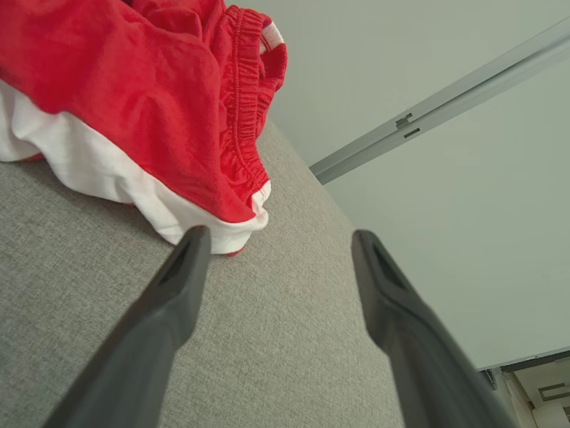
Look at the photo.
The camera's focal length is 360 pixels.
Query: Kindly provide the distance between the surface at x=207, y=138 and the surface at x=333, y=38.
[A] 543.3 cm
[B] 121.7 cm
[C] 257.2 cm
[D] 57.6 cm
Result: [D] 57.6 cm
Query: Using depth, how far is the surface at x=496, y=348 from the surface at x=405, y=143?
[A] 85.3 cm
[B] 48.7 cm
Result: [A] 85.3 cm
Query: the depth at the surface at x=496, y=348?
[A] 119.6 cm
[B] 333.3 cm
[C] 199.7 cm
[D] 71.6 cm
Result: [A] 119.6 cm
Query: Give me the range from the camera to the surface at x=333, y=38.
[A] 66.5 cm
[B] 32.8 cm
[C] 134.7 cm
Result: [A] 66.5 cm
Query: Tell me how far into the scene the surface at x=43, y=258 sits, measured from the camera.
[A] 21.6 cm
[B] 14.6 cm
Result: [B] 14.6 cm
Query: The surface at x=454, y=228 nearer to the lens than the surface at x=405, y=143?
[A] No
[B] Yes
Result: [A] No
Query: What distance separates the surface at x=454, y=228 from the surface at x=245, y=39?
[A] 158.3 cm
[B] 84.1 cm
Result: [B] 84.1 cm
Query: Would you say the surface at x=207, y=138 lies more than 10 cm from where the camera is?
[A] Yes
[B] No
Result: [A] Yes
